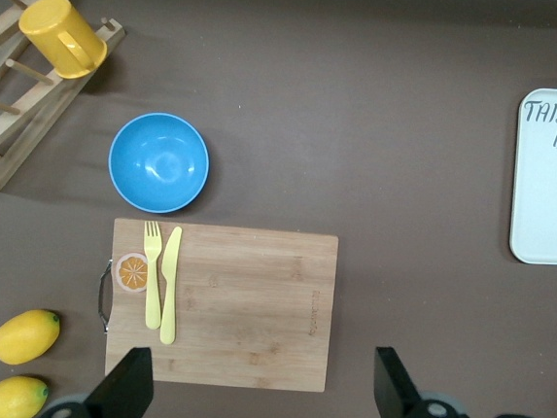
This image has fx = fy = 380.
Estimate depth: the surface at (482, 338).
It's roughly 57.2cm from the lens.
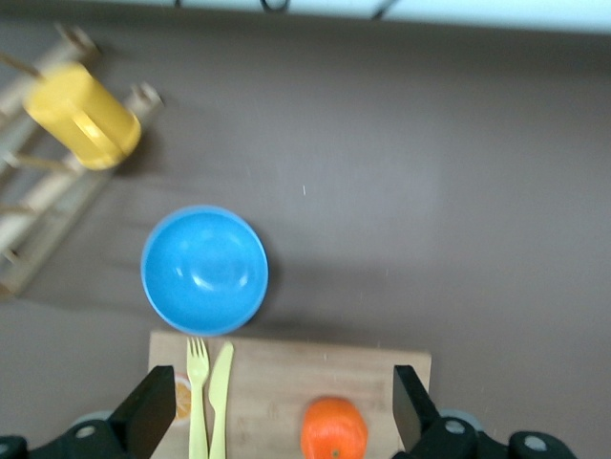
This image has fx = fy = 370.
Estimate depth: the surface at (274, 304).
It's roughly 44.5cm from the lens.
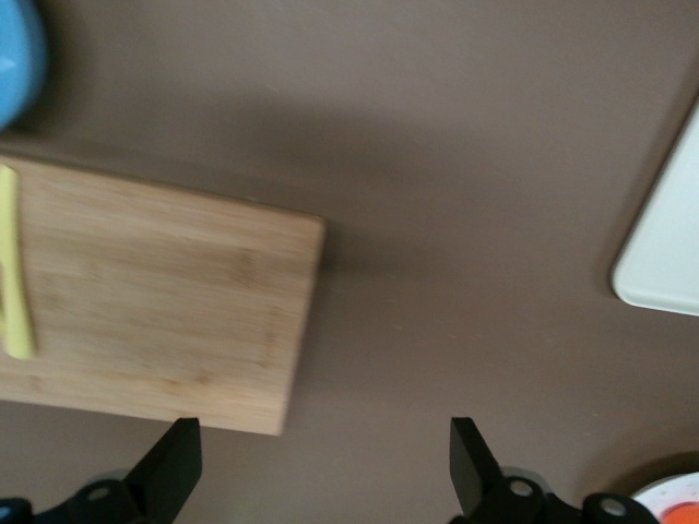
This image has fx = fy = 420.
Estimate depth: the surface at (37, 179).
It's roughly 31.6cm from the lens.
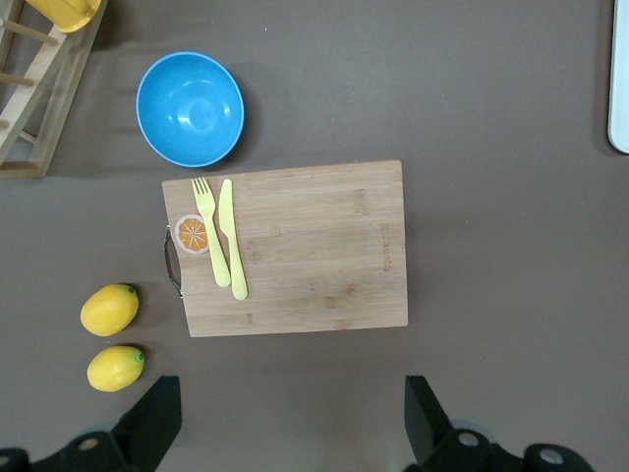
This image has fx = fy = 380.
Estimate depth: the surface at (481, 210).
It's roughly 52.3cm from the lens.
